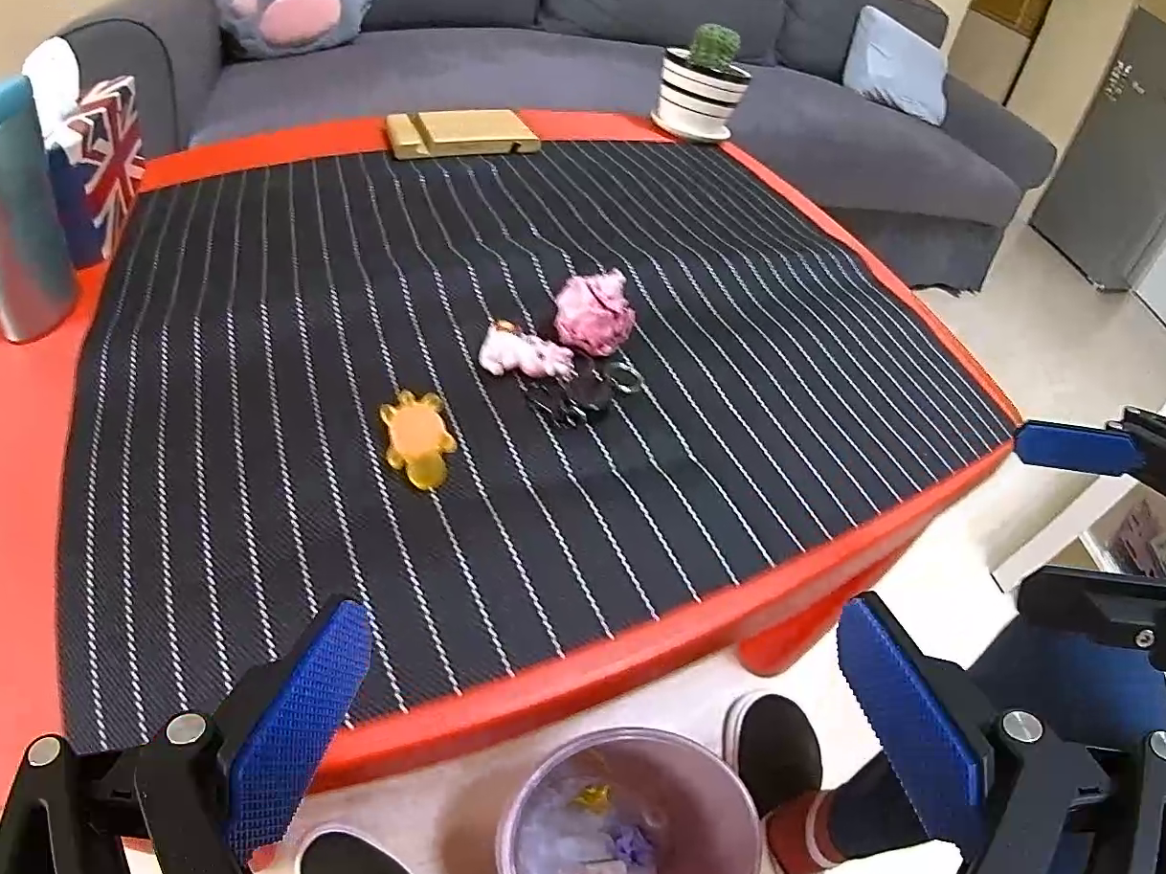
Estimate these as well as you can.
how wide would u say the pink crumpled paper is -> ~0.042 metres
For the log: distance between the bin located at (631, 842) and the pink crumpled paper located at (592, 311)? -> ~0.531 metres
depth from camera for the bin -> ~0.510 metres
